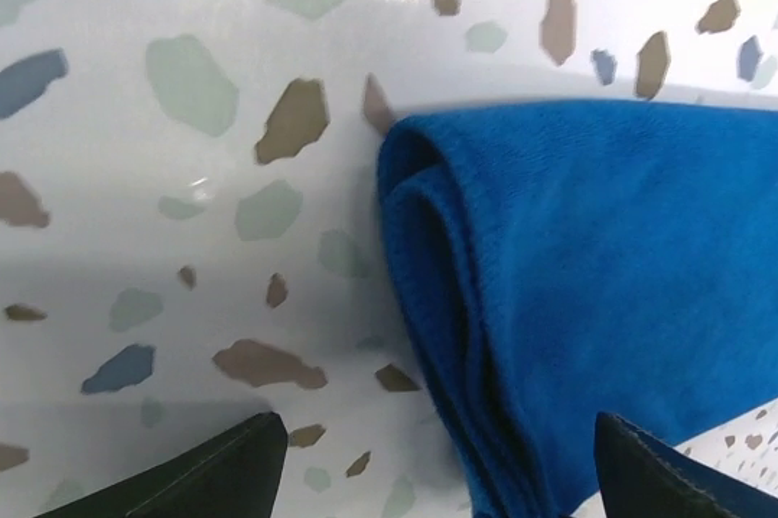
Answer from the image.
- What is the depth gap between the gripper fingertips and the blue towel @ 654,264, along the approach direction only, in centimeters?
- ~6.2 centimeters
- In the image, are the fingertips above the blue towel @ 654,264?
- no
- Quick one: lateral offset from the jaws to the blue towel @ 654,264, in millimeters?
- right by 72 millimeters
